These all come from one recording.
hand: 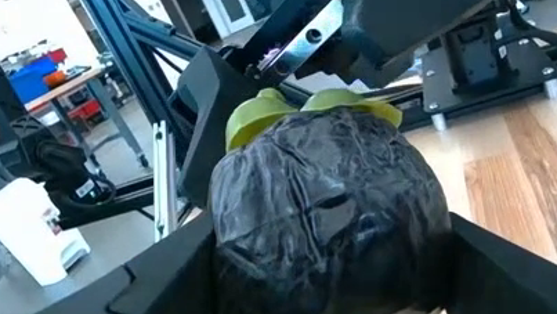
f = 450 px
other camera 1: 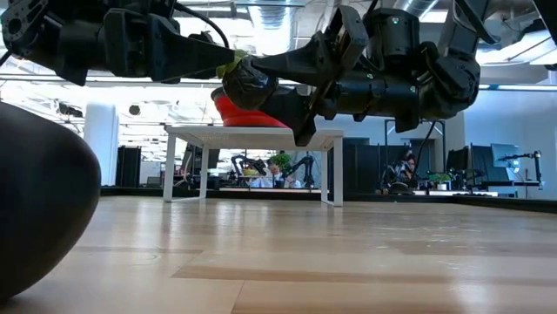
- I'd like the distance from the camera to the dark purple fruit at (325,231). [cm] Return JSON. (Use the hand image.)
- {"value_cm": 7.7}
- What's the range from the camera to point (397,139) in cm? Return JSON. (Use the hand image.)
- {"value_cm": 8.8}
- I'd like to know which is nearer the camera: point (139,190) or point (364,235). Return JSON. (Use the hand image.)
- {"value": "point (364,235)"}
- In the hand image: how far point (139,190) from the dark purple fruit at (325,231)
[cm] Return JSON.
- {"value_cm": 63.6}
